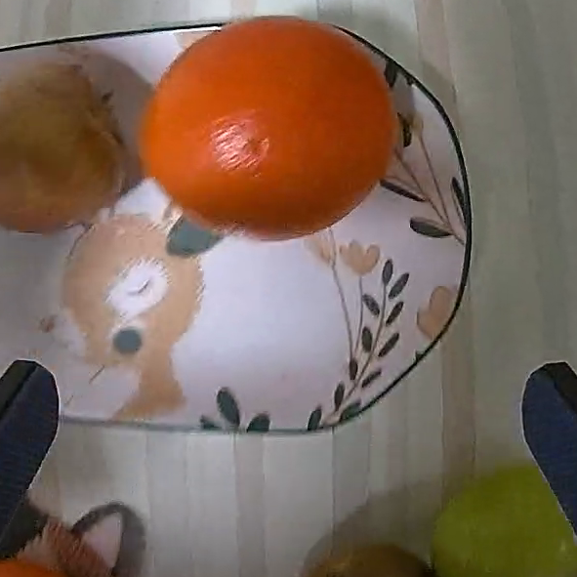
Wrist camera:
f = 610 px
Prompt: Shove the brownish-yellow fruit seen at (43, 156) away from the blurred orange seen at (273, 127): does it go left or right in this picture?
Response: left

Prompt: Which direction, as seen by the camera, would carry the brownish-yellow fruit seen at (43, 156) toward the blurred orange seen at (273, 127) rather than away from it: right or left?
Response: right

